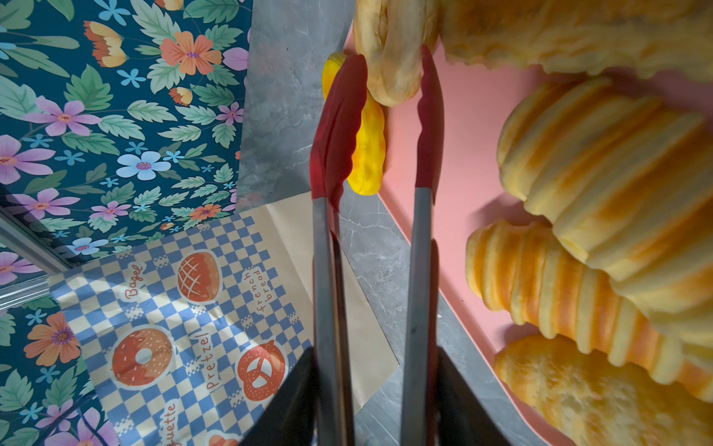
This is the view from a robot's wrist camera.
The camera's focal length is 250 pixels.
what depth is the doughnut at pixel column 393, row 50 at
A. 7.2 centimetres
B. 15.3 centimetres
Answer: B
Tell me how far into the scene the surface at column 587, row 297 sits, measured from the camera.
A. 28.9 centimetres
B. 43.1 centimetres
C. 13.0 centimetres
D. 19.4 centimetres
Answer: C
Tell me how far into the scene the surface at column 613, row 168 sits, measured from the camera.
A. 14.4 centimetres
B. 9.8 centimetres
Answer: B
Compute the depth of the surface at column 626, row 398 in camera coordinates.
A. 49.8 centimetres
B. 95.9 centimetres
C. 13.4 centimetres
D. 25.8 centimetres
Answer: C
